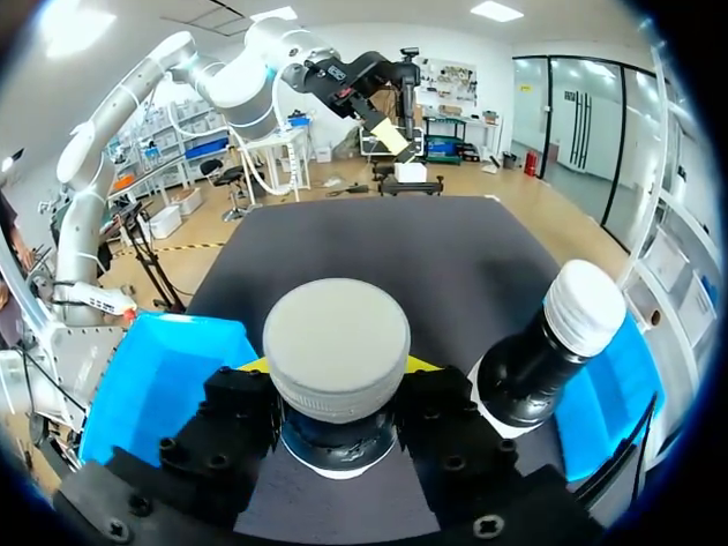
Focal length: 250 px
measured distance the surface at (458, 323) to the surface at (278, 351): 0.9 ft
nearest to cam (the surface at (278, 351)|the surface at (433, 161)): the surface at (278, 351)
lens-to-surface at (511, 179) distance: 9.6 ft
nearest pick (the surface at (458, 323), the surface at (144, 290)): the surface at (458, 323)
depth to the surface at (482, 161): 11.6 ft
